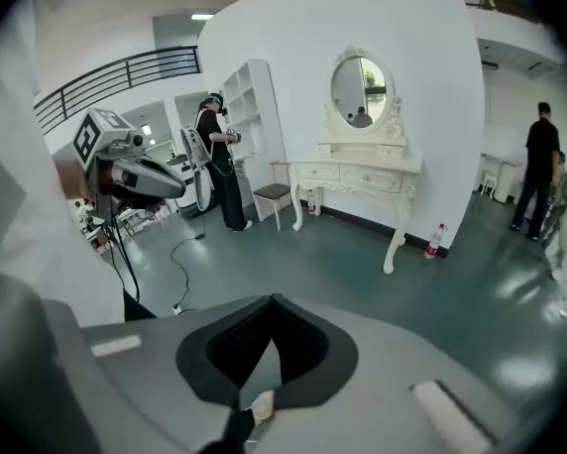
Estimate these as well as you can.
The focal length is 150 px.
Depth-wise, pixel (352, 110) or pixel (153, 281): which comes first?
pixel (352, 110)

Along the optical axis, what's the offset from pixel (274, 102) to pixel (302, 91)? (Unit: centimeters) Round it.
-31 cm

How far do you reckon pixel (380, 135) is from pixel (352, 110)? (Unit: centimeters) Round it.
35 cm

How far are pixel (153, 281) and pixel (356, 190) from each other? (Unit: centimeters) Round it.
225 cm

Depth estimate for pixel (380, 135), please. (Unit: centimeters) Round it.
102 cm

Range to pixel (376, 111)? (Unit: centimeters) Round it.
96 cm

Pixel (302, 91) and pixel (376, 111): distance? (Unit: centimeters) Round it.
84 cm

